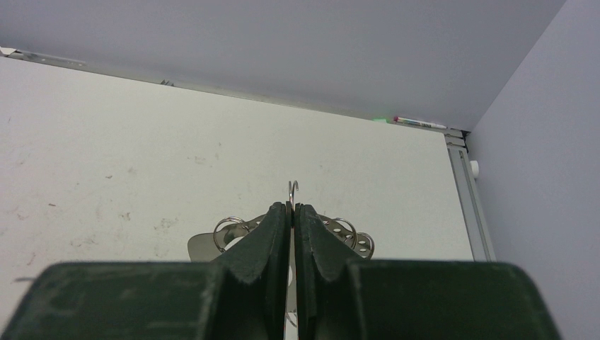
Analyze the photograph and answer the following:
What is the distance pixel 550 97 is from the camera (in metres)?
0.51

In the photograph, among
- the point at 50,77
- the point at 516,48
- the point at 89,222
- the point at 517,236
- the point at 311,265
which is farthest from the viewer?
the point at 50,77

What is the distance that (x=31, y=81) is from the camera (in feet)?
2.26

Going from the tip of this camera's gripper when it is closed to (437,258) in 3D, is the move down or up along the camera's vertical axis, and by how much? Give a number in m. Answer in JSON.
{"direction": "down", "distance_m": 0.129}

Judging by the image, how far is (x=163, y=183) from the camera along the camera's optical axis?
54.9 cm

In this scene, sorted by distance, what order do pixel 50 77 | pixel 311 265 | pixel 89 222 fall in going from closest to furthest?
pixel 311 265 → pixel 89 222 → pixel 50 77

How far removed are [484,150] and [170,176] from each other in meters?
0.66

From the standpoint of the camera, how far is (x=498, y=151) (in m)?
0.62

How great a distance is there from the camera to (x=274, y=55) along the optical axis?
0.67 meters

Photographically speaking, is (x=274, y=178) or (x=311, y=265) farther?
(x=274, y=178)

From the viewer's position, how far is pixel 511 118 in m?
0.60

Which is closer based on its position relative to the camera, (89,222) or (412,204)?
(89,222)

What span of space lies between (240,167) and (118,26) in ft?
1.42

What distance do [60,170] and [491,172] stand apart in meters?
0.83

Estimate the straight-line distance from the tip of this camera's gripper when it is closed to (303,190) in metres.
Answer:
0.42

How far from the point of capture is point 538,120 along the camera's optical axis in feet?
1.74

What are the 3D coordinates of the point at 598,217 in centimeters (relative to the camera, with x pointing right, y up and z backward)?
(39.2, -6.3, -39.6)

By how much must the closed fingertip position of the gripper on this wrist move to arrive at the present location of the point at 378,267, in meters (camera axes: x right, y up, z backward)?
(0.012, 0.007, 0.116)

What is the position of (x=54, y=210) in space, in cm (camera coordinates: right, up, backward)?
(-39.7, -6.6, -49.5)

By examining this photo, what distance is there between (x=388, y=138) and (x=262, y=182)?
12.05 inches

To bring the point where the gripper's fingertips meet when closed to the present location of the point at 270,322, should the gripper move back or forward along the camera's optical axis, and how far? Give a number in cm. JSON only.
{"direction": "back", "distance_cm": 6.9}

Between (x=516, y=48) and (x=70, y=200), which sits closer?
(x=70, y=200)

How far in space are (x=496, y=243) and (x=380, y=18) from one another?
478 mm

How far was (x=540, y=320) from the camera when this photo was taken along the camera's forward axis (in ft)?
0.10

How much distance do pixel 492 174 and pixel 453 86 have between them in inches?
8.09

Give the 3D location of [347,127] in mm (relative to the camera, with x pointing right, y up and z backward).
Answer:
(113, 94, -698)

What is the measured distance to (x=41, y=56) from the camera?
0.76 metres
